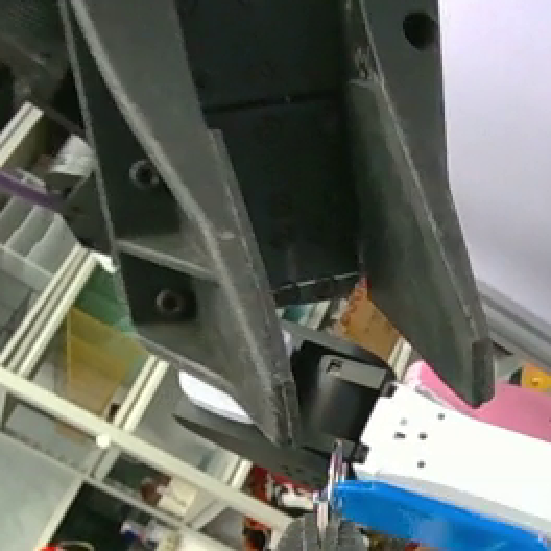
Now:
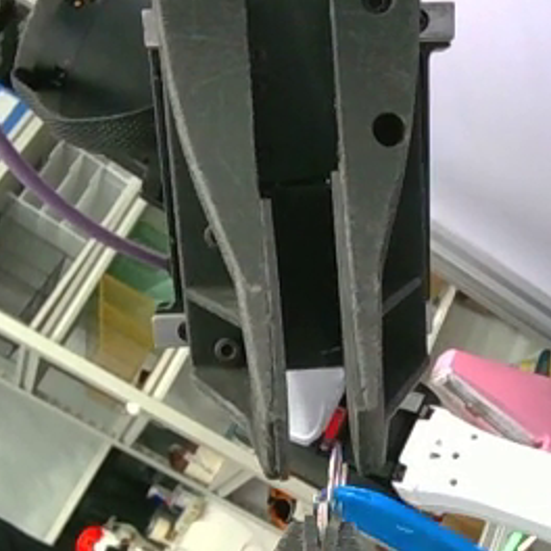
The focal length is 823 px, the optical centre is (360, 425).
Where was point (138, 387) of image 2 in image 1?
[108, 420]
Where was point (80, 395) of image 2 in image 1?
[49, 431]
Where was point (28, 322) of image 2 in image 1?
out of view
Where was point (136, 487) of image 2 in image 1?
[110, 526]
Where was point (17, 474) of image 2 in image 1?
out of view
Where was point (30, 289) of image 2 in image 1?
out of view
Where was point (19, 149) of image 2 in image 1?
out of view
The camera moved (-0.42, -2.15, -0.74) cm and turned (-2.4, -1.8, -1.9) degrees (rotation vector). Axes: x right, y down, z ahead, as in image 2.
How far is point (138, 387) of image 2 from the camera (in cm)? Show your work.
Same point in image 1: (108, 420)
Lens distortion: small
With the camera's turn undone = (108, 420) rotated by (2.4, 1.8, 1.9) degrees = (137, 378)
Shift in y = 378 - 387 = -9 px, too small to triangulate
Depth: about 209.4 cm
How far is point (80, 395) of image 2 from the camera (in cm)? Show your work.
Same point in image 1: (49, 431)
Lens distortion: small
With the camera's turn undone = (49, 431) rotated by (2.4, 1.8, 1.9) degrees = (79, 387)
Shift in y = 387 - 395 = -8 px, too small to triangulate
Depth: about 238.6 cm
